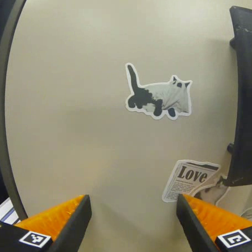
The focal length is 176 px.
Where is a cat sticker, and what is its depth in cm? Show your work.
Location: (161, 96)
Opposite edges: (129, 87), (191, 104)
Size in pixels = sqrt((191 - 129)^2 + (104 - 87)^2) = 64 px
Real size ≈ 5.1 cm
Distance from the camera = focal length * real size / size in pixels = 176 * 5.1 / 64 = 14.0 cm
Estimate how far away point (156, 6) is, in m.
0.129
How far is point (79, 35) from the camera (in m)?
0.135
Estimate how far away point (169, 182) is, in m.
0.140
